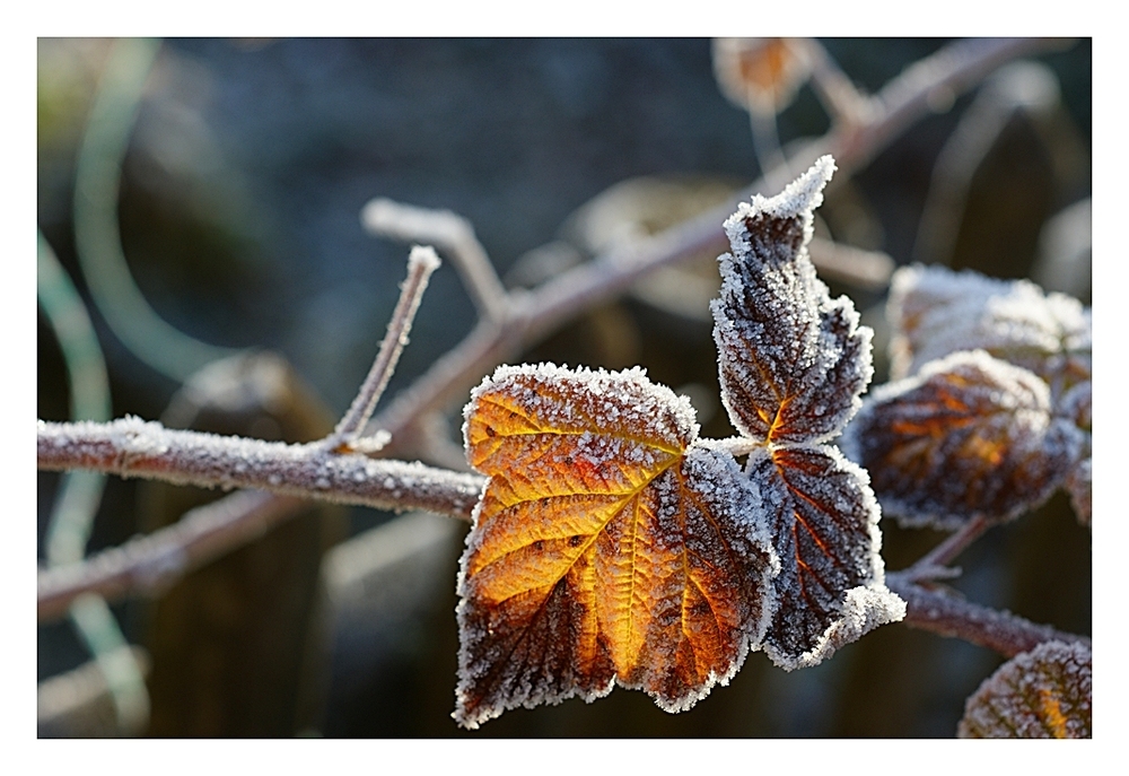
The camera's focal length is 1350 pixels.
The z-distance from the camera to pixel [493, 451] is 19 cm.
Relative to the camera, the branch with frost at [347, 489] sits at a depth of 20 cm.
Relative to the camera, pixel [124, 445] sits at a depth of 20 cm.
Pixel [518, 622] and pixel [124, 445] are 7 cm apart.
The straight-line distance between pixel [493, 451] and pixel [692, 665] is 4 cm.
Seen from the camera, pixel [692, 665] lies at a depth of 19 cm.
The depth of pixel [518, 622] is 19 cm.
